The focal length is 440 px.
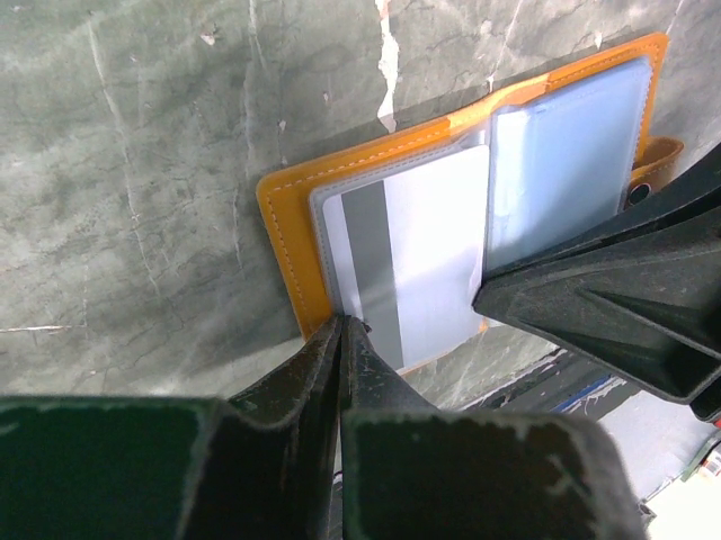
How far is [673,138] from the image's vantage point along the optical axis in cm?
18.2

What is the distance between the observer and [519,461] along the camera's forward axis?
31mm

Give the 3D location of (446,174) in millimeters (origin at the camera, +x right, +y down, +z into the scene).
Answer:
(26, -29, 133)

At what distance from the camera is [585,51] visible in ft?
0.486

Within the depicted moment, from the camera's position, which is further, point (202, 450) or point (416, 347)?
point (416, 347)

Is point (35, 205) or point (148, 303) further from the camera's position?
point (148, 303)

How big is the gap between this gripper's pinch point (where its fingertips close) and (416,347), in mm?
31

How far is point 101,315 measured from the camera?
113mm

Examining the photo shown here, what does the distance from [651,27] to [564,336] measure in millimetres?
117

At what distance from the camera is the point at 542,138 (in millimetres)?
144

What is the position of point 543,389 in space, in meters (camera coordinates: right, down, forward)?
(0.113, 0.072, 0.269)

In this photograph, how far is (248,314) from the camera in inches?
5.31

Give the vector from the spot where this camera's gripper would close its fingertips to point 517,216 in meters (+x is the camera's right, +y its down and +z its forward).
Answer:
(0.055, -0.039, 0.008)

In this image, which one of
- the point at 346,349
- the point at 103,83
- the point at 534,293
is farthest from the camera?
the point at 534,293

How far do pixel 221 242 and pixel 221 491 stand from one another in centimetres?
9.2

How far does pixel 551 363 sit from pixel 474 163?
0.166 m

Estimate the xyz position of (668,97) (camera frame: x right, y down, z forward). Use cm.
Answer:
(13.0, -7.4, 18.4)

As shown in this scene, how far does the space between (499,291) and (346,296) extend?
0.190ft

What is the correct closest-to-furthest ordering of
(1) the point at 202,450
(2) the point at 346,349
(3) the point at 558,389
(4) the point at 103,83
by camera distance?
(1) the point at 202,450, (4) the point at 103,83, (2) the point at 346,349, (3) the point at 558,389

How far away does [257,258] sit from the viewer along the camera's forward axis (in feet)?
0.415

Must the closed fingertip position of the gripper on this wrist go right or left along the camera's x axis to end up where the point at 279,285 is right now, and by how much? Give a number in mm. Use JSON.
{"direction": "left", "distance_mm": 26}

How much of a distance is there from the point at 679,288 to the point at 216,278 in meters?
0.148

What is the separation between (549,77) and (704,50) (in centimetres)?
9.3

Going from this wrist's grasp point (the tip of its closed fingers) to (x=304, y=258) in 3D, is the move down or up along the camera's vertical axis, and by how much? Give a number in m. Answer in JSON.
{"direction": "up", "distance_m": 0.023}

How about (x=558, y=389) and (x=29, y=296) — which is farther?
(x=558, y=389)

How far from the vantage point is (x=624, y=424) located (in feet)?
1.278

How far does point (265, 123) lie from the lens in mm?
109
